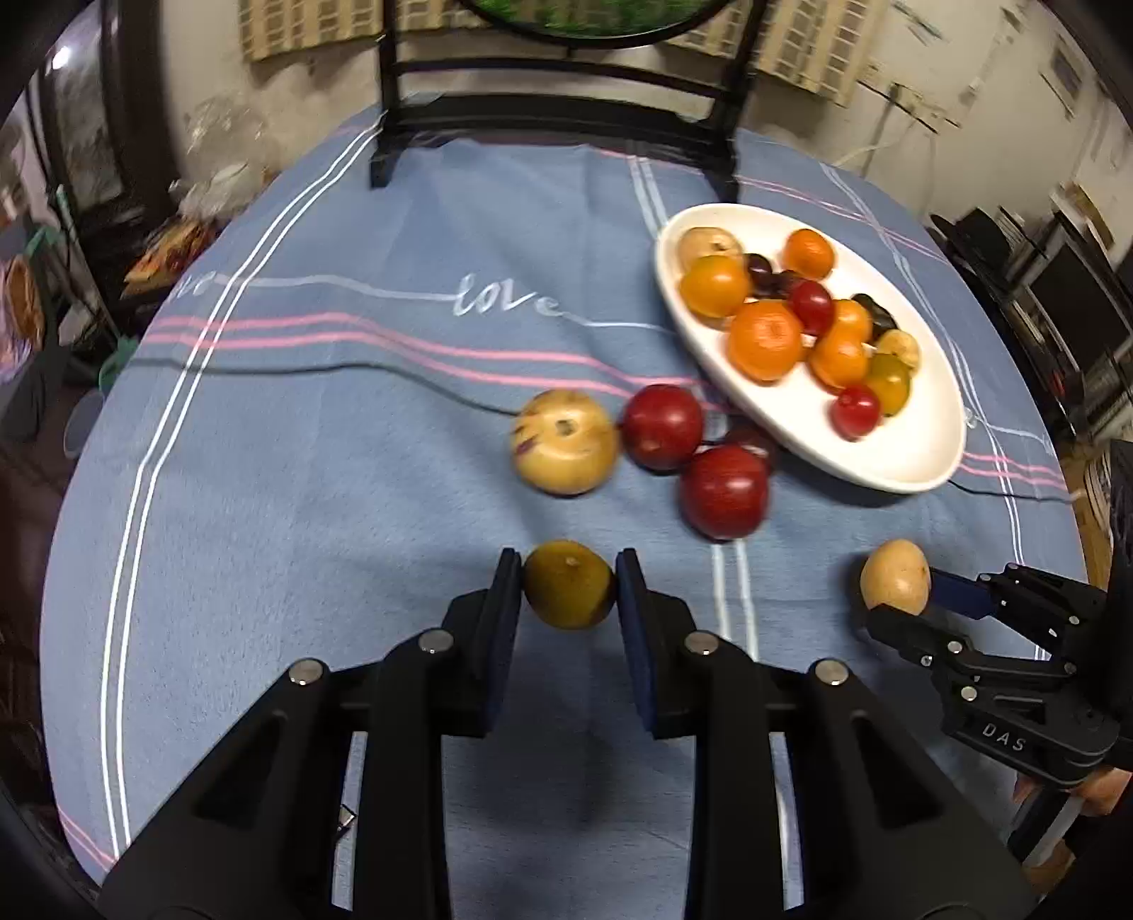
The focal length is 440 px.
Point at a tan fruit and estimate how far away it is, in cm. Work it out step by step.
Location: (564, 439)
Endpoints: (516, 423), (615, 462)
Span in the image = √((615 − 516)² + (462 − 423)²) = 106 px
True span ≈ 4.4 cm
Depth = focal length × true span / span in the image = 440 × 4.4 / 106 = 18.3 cm
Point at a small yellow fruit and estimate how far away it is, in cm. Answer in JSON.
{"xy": [568, 582], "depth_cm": 11.1}
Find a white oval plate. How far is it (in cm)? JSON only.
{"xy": [914, 451], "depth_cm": 21.7}
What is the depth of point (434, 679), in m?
0.069
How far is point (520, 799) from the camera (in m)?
0.121
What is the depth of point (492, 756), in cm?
13.0
